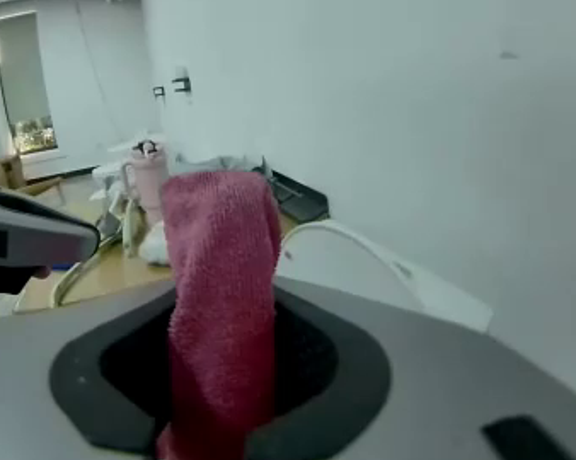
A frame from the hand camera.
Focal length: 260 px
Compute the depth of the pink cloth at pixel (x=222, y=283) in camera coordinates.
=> Approximately 3.1 inches
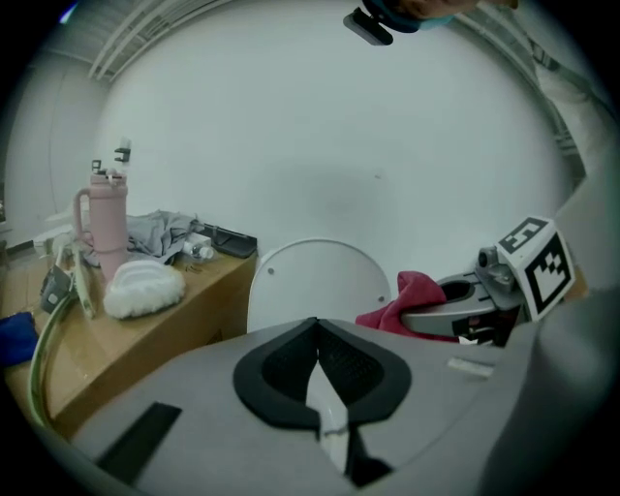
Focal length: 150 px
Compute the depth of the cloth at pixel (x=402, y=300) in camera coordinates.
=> Approximately 5.5 inches
